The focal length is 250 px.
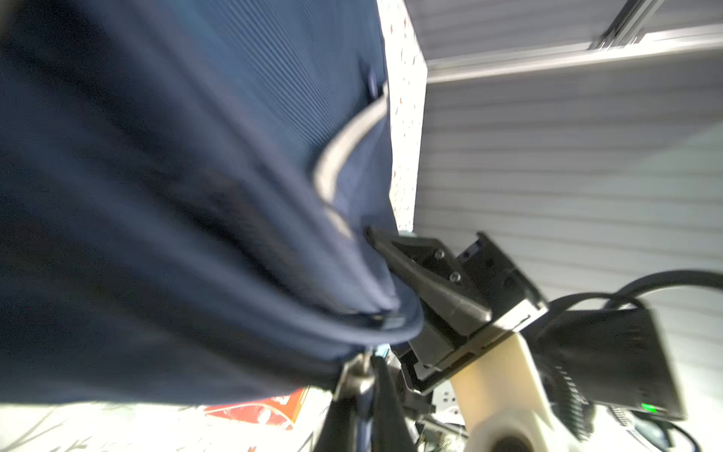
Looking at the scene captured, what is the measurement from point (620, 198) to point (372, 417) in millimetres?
827

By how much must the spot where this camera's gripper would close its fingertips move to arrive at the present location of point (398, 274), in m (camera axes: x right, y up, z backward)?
(0.020, 0.026, -0.041)

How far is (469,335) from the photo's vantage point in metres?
0.147

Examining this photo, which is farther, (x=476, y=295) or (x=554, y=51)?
(x=554, y=51)

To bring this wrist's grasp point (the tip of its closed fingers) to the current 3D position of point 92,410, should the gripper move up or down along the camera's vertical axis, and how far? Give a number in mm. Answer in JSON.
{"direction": "down", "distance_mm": 47}

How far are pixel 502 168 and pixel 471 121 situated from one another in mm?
158

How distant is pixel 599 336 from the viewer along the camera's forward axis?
0.535ft

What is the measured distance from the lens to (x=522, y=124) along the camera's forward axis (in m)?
0.688

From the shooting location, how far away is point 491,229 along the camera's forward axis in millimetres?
726

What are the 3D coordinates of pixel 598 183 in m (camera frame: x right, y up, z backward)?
(0.583, 0.097, -0.624)

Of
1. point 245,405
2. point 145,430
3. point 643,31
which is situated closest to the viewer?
point 145,430

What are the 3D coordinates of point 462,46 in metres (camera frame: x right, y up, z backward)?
(0.269, 0.445, -0.673)

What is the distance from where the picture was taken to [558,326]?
18.2cm

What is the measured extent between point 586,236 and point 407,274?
0.737m

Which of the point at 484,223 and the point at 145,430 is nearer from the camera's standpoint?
the point at 145,430

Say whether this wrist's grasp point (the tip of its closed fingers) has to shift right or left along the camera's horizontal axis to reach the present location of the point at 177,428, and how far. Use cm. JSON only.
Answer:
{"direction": "left", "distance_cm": 13.5}

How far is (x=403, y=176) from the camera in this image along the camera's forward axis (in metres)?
0.634

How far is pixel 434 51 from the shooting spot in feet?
2.324

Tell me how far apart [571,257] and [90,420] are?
2.809 ft

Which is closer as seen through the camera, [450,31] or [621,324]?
[621,324]

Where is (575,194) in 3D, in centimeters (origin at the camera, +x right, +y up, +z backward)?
(54.2, 7.4, -64.4)

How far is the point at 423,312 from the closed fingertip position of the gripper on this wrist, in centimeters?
6.5

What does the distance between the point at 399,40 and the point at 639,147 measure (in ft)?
1.987

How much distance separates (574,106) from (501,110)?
164 millimetres

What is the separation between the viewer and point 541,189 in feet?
2.210

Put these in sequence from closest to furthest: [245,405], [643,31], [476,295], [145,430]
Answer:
[476,295], [145,430], [245,405], [643,31]

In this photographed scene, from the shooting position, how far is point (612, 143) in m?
0.612
